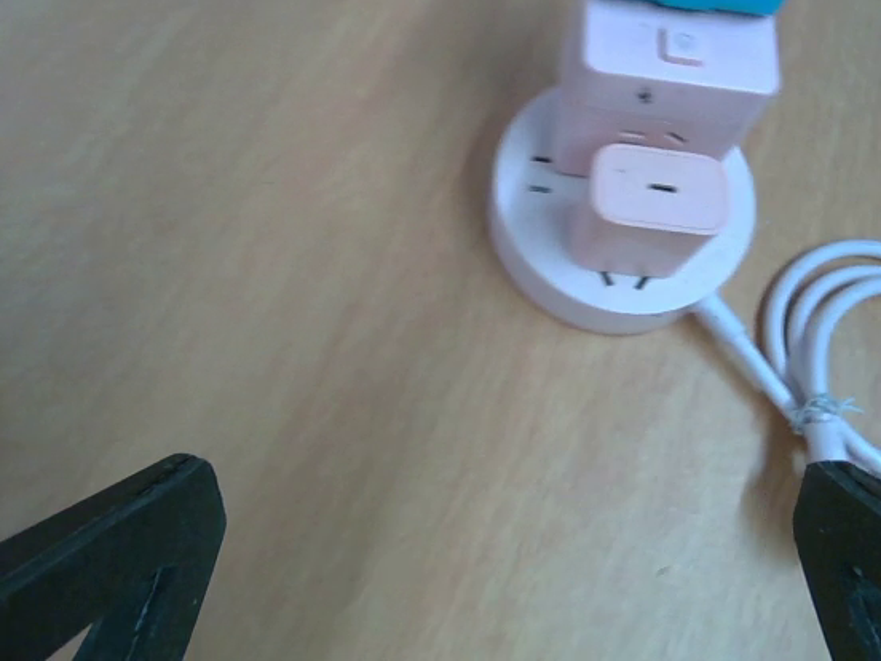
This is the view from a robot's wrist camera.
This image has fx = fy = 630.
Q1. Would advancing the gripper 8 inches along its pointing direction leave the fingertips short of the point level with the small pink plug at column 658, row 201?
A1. No.

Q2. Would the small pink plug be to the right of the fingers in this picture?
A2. Yes.

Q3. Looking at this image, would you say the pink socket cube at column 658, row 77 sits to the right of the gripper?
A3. Yes.

